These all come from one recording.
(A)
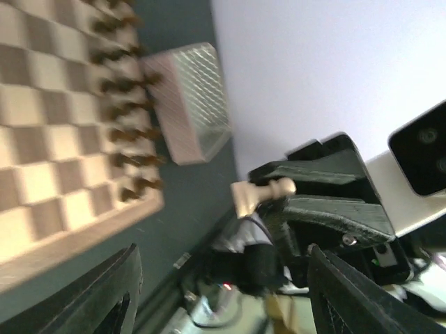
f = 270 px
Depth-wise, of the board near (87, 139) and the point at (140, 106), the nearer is the board near (87, 139).
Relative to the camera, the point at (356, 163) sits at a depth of 16.5 centimeters.
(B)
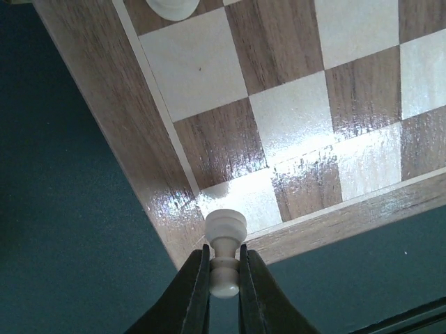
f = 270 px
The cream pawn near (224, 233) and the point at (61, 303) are 12.7 centimeters apart.
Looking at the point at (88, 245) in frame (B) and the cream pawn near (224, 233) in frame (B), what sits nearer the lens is the cream pawn near (224, 233) in frame (B).
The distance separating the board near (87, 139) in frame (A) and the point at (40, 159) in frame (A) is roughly 5.1 centimeters.
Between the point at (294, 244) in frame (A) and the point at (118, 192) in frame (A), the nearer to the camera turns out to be the point at (294, 244) in frame (A).
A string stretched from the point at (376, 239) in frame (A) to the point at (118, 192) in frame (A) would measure 25.0 centimeters.
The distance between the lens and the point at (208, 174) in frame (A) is 56.9 centimeters.
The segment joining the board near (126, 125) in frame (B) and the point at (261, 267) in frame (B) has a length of 6.7 centimeters.
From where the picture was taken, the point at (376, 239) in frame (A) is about 14.6 centimeters away.
